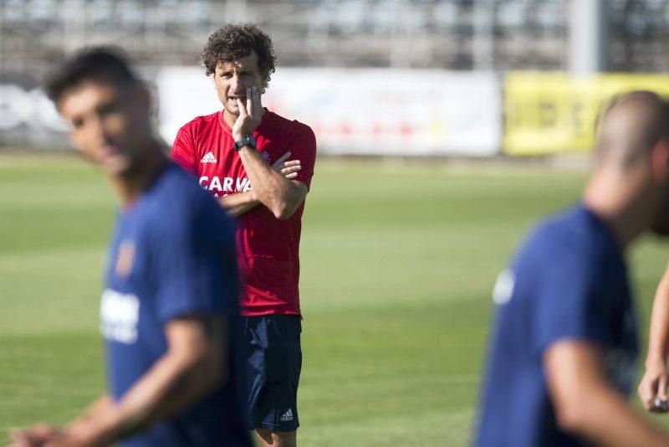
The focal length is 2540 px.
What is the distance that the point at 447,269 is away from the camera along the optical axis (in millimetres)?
35625

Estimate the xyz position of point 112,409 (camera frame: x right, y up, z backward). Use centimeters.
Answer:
(-58, -49, -670)

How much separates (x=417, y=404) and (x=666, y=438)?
13.8 m

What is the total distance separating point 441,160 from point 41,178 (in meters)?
17.3

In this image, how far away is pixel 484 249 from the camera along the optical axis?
130ft

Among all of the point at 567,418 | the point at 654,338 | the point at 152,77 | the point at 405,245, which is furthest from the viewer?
the point at 152,77

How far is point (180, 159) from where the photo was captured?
41.7 ft

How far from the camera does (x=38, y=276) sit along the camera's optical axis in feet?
109

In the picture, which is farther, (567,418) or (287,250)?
(287,250)

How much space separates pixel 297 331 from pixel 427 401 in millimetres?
7559

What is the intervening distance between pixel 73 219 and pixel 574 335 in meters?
40.9

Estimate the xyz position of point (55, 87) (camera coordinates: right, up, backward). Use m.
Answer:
(-0.76, 0.37, -6.96)

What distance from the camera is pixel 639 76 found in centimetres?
7606

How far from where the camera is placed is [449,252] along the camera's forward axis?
3919cm

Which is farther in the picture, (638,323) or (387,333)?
(387,333)

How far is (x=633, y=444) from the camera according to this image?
5992 mm

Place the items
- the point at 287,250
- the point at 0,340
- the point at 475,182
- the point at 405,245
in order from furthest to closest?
the point at 475,182
the point at 405,245
the point at 0,340
the point at 287,250

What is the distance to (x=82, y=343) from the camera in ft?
81.5

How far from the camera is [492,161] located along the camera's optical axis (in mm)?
77375

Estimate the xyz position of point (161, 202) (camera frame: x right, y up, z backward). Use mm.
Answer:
(-457, 56, -6734)

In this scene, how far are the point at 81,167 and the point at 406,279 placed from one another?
1497 inches

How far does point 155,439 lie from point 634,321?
4.68 feet

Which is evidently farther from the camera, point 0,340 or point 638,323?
point 0,340
